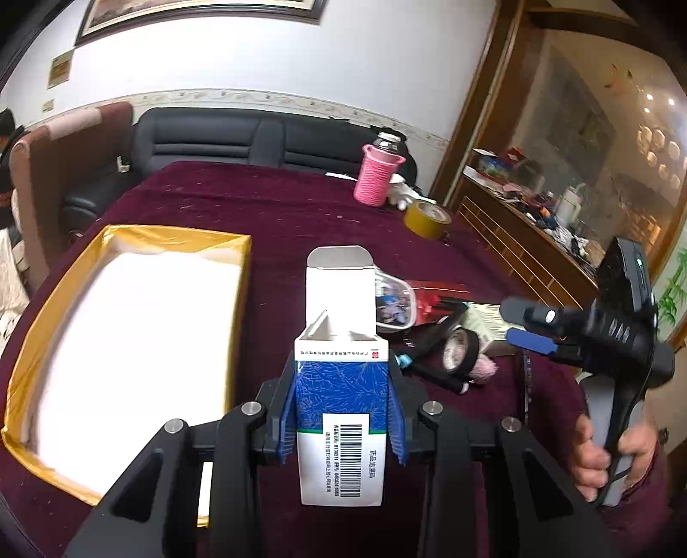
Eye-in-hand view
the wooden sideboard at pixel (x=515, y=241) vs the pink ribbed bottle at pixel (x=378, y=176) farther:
the wooden sideboard
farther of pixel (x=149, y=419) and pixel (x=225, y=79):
pixel (x=225, y=79)
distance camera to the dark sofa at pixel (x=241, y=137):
1225 mm
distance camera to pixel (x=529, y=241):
933 mm
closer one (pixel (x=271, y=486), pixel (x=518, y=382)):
pixel (x=271, y=486)
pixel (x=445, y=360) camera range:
299 mm
